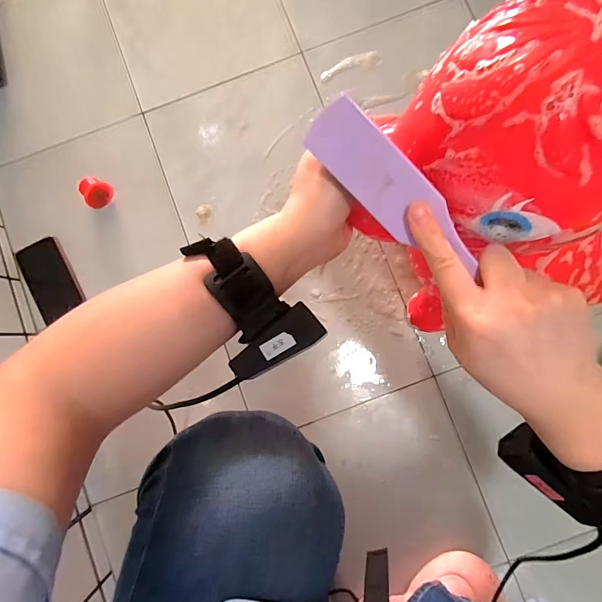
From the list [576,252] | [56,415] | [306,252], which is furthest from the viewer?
[576,252]

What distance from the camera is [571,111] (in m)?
0.175

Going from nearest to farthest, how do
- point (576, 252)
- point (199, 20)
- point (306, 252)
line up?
1. point (306, 252)
2. point (576, 252)
3. point (199, 20)

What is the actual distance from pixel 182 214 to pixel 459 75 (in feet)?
1.654

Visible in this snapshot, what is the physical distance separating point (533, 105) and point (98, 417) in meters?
0.283

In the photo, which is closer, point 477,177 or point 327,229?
point 477,177

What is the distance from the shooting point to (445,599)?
0.469 meters

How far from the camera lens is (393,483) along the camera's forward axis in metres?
0.574

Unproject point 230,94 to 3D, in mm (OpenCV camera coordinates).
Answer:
(-121, -358, 631)

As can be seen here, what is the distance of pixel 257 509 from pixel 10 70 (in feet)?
2.780

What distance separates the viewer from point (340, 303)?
23.50 inches

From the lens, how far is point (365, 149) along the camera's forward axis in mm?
223

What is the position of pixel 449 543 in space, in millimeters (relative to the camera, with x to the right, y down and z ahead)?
(230, 376, 564)

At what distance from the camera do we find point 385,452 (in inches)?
22.75

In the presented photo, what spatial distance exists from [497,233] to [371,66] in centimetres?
52.9

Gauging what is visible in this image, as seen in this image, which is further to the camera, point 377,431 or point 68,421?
point 377,431

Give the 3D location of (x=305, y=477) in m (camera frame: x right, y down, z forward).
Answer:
(0.003, 0.117, 0.241)

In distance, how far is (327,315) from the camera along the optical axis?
0.595 metres

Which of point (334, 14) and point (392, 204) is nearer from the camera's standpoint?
point (392, 204)

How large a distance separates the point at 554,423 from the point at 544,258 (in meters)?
0.177

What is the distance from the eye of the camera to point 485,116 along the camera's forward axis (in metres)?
0.193

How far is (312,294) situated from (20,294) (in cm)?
47.5

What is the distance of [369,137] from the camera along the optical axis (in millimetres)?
219
